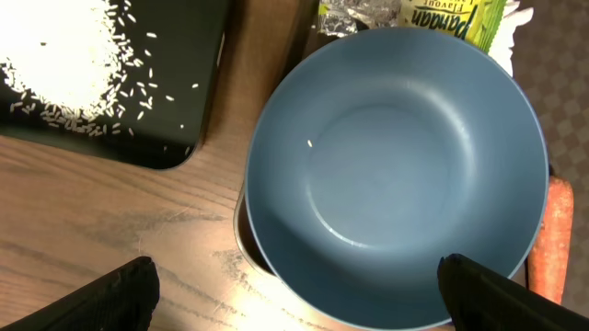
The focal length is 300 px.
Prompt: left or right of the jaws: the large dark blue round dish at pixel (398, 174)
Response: right

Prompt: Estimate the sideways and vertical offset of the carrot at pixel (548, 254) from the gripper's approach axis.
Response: 0.197 m to the right / 0.091 m down

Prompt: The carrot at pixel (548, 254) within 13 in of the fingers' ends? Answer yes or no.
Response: yes

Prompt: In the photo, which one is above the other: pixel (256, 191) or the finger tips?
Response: pixel (256, 191)

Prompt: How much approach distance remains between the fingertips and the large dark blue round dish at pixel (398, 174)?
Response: about 0.144 m

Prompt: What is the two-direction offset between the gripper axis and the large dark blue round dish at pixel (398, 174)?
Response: 0.082 m to the right / 0.040 m down

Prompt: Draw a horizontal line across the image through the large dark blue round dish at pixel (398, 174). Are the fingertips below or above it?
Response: below

